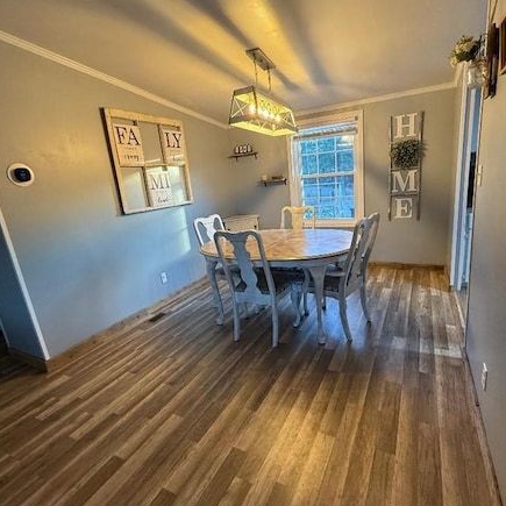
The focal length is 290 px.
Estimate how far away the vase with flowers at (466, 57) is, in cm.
156.3
